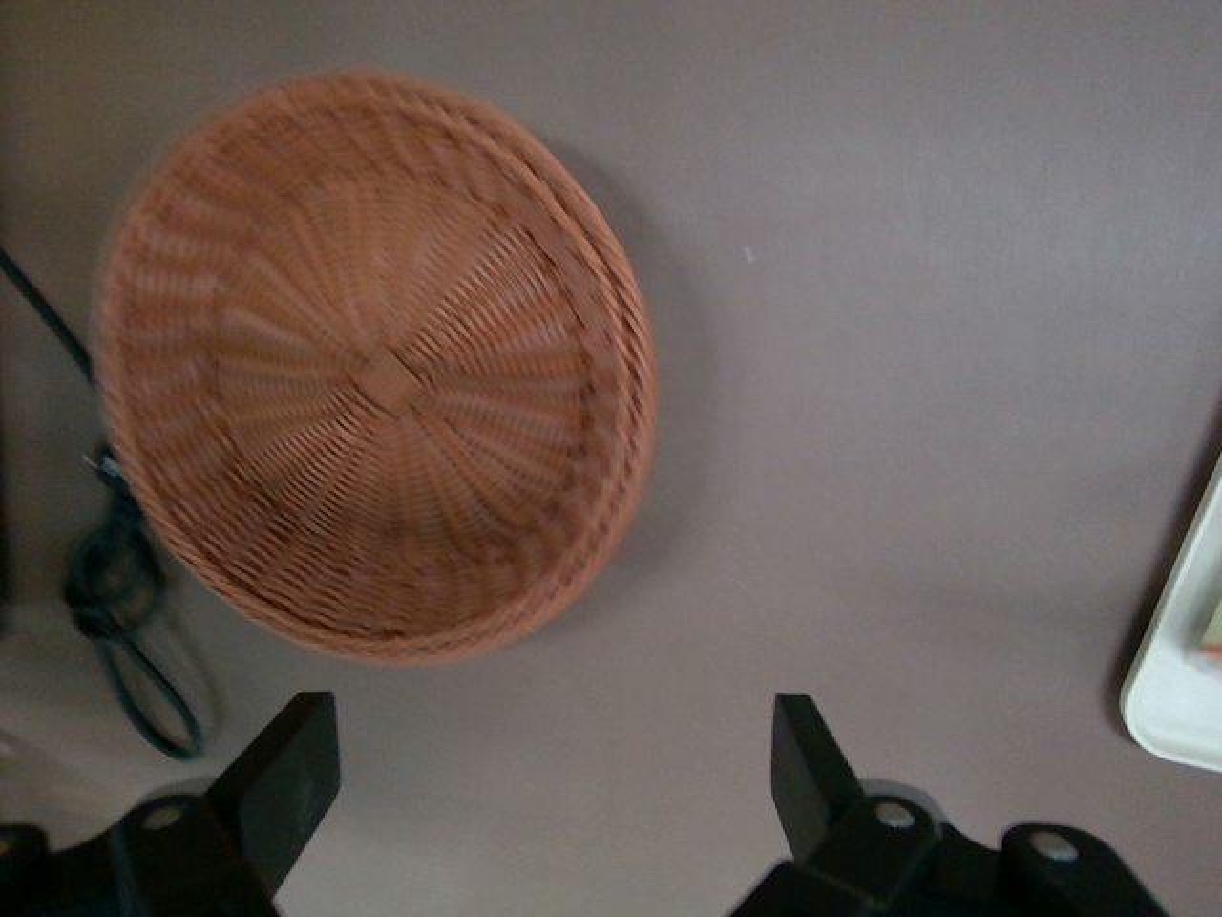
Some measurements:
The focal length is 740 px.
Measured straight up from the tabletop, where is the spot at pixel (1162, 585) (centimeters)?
0.0 cm
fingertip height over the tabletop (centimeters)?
25.6 cm
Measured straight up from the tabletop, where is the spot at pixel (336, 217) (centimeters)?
1.6 cm
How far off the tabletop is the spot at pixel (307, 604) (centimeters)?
4.4 cm
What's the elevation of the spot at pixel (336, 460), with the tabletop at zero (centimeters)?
1.6 cm
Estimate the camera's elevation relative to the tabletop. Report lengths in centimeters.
40.0 cm
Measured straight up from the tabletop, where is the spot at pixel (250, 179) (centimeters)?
3.4 cm
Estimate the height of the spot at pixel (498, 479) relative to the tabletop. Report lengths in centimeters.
1.7 cm
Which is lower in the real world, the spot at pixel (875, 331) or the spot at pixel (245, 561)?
the spot at pixel (875, 331)
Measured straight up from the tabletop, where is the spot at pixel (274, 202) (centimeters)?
2.0 cm
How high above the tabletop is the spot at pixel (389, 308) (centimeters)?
1.8 cm
